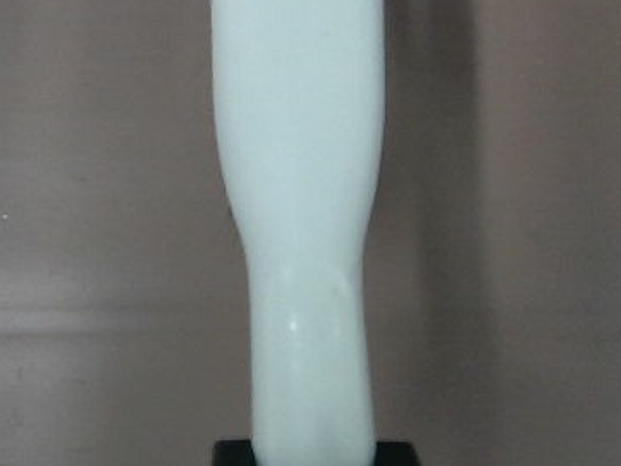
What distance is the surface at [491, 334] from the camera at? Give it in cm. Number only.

34.0

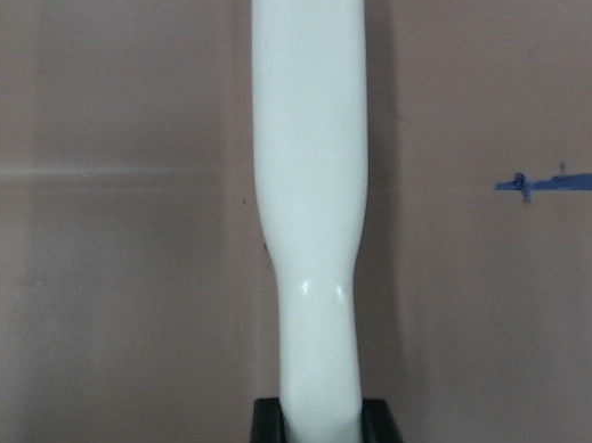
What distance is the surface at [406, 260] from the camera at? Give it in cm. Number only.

27.3

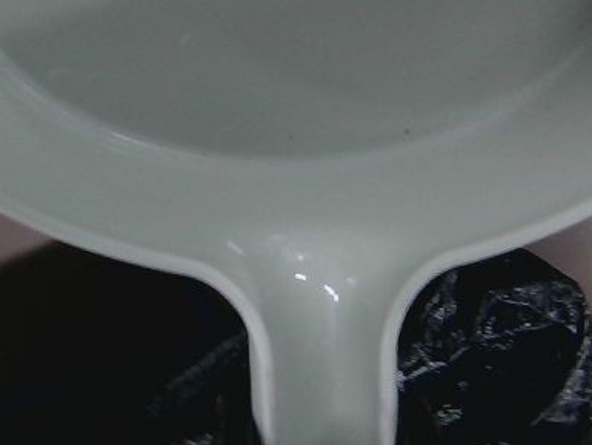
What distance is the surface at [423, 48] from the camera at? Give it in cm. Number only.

20.7

